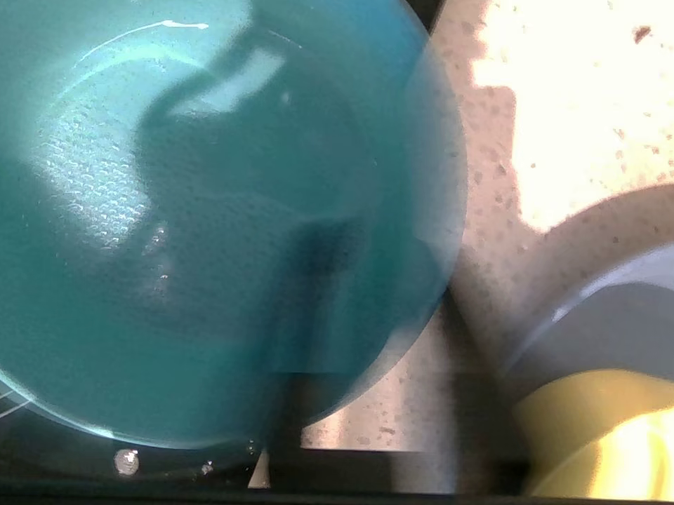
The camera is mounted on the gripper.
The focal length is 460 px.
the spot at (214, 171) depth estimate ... 141 millimeters
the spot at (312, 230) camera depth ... 142 millimeters
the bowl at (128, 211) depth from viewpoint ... 140 millimeters
